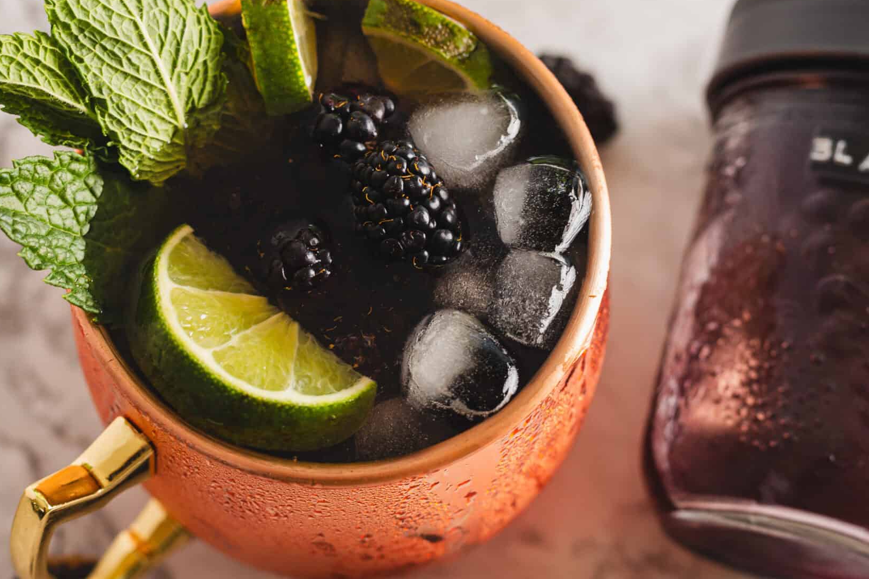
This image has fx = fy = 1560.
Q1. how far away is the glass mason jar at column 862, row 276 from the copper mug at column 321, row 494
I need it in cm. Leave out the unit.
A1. 11.8

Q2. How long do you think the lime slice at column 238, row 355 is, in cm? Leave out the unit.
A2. 4.2

